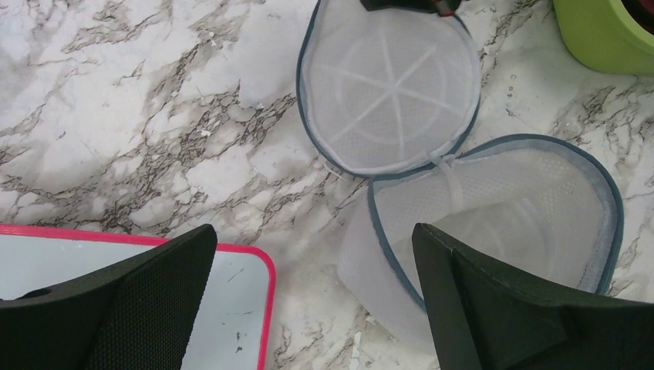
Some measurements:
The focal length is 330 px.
Operator: Is the spot at pixel 328,348 out past 0.37m from the camera? (yes/no)
Robot: No
Operator: Which lies at the greater depth: the spot at pixel 48,156 or the spot at pixel 99,256? Answer in a sentence.
Robot: Checking the spot at pixel 48,156 against the spot at pixel 99,256, the farther from the camera turns out to be the spot at pixel 48,156.
Operator: So how far away from us is the spot at pixel 363,140 in this picture? Answer in a sentence.
Robot: The spot at pixel 363,140 has a depth from the camera of 0.274m.
Operator: I'm trying to figure out if the spot at pixel 54,32 or the spot at pixel 433,328 is closer to the camera. Which? Answer in a sentence.
Robot: The nearer to the camera, of the spot at pixel 54,32 and the spot at pixel 433,328, is the spot at pixel 433,328.
Operator: What's the 3D distance the spot at pixel 328,348 to the spot at pixel 363,140? Answer in a sentence.
Robot: The distance separating the spot at pixel 328,348 and the spot at pixel 363,140 is roughly 0.180m.
Operator: what depth is the spot at pixel 31,247 at
Answer in a sentence.
Robot: Along the camera's viewing axis, the spot at pixel 31,247 is 0.189m out.
